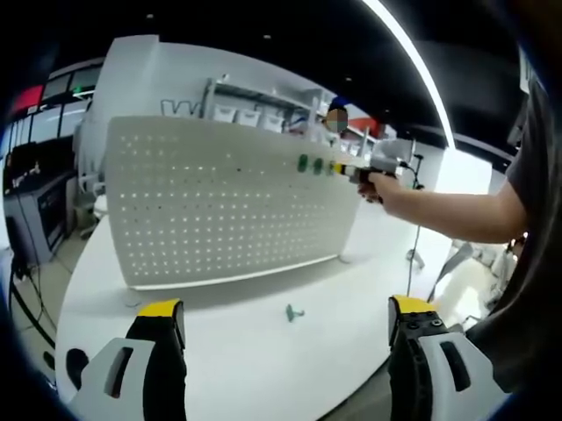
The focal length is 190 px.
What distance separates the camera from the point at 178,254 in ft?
1.147

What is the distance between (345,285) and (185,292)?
0.446 m

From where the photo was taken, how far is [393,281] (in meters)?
0.565

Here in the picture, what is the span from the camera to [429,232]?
1315mm

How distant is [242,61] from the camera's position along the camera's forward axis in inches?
83.34

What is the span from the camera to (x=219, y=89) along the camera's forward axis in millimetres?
1904

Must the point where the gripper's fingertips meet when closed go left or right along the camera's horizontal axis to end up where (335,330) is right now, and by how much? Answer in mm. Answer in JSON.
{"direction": "right", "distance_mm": 118}

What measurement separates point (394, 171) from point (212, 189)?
1.210ft

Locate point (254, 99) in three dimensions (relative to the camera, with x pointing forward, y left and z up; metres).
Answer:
(2.377, 0.439, 1.704)

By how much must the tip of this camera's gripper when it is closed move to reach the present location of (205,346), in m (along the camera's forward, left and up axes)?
(0.133, 0.142, -0.192)

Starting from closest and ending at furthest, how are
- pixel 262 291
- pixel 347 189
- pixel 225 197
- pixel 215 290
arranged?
1. pixel 225 197
2. pixel 215 290
3. pixel 262 291
4. pixel 347 189

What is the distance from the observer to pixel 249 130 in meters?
0.332

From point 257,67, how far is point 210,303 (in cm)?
319.4

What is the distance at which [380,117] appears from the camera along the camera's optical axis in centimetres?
385.1

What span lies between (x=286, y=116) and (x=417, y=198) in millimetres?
3103

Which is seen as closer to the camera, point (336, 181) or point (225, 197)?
point (225, 197)

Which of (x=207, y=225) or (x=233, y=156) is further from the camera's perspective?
(x=207, y=225)

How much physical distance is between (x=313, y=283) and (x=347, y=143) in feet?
11.380

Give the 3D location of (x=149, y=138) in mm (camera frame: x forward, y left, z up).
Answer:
(237, 228, 129)

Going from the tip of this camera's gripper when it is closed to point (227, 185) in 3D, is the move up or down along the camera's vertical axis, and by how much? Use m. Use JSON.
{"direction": "up", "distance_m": 0.107}

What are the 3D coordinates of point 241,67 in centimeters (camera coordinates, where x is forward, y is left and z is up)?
(215.2, 65.5, 225.7)

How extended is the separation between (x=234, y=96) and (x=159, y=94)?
3.637 feet

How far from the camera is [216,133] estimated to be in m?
0.302

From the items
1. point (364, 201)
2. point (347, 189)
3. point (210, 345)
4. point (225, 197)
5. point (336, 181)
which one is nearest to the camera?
point (210, 345)

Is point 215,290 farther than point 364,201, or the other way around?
point 364,201

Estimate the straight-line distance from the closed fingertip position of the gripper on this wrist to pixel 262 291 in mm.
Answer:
352

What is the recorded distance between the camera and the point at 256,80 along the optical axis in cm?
237.5
